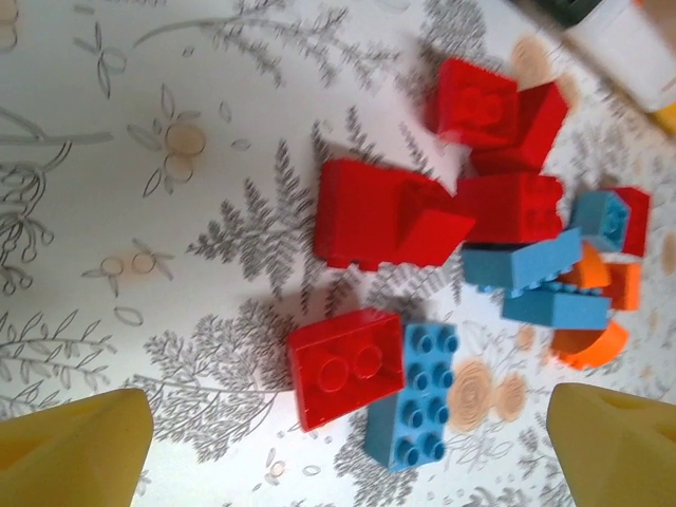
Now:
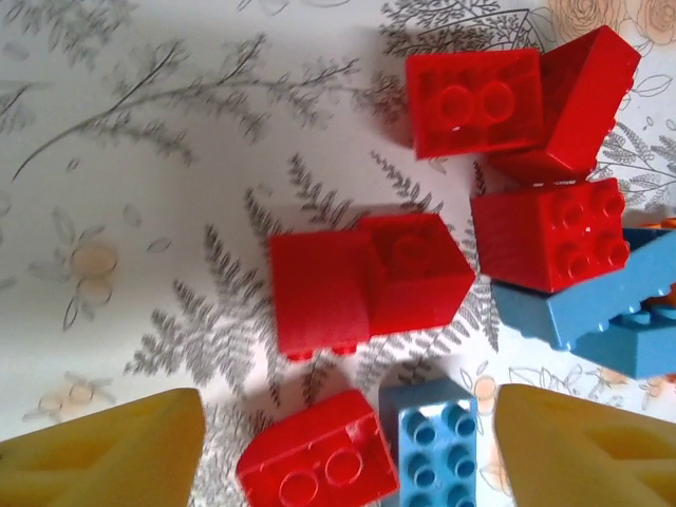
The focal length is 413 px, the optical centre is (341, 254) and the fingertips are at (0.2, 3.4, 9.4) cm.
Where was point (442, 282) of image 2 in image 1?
[457, 220]
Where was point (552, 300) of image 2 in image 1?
[517, 253]
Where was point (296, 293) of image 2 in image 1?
[351, 207]
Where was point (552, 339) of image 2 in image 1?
[509, 286]
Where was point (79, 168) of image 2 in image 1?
[192, 57]
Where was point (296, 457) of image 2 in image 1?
[337, 345]
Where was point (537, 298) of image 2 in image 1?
[503, 253]
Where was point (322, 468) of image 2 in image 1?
[353, 360]
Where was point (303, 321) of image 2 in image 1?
[352, 232]
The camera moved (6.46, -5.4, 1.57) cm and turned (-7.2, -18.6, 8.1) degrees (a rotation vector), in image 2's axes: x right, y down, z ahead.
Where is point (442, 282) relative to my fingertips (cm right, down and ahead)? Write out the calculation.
In image 1: (457, 220)
Lens distortion: small
Without the rotation = (457, 220) rotated by (7.2, 18.6, -8.1) degrees = (616, 127)
Parallax in x = 616 - 442 = 174 px
Pixels from centre = 616 - 341 = 275 px
Depth = (focal length × move right - pixels from centre × move ahead) / parallax = (413 × 6.46 - 275 × 1.57) / 174 = (2667.98 - 431.75) / 174 = 2236.23 / 174 = 12.9 cm
Right of the camera = (x - centre x) × depth / focal length = (442 - 341) × 12.9 / 413 = 3.2 cm
Down from the camera = (y - centre y) × depth / focal length = (282 - 254) × 12.9 / 413 = 0.9 cm
Offset = (right, down, depth) - fingertips = (3.2, 0.9, 12.9) - (0.2, 3.4, 9.4) = (3.0, -2.5, 3.5) cm
Between the fingers? no
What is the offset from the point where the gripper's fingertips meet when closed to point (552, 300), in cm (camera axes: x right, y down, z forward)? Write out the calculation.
In image 1: (517, 253)
Lens distortion: small
Without the rotation = (517, 253) rotated by (7.2, 18.6, -8.1) degrees = (706, 152)
Parallax in x = 706 - 552 = 154 px
Pixels from centre = 706 - 341 = 365 px
Depth = (focal length × move right - pixels from centre × move ahead) / parallax = (413 × 6.46 - 365 × 1.57) / 154 = (2667.98 - 573.05) / 154 = 2094.93 / 154 = 13.6 cm
Right of the camera = (x - centre x) × depth / focal length = (552 - 341) × 13.6 / 413 = 6.9 cm
Down from the camera = (y - centre y) × depth / focal length = (300 - 254) × 13.6 / 413 = 1.5 cm
Offset = (right, down, depth) - fingertips = (6.9, 1.5, 13.6) - (0.2, 3.4, 9.4) = (6.7, -1.9, 4.2) cm
Between the fingers? no
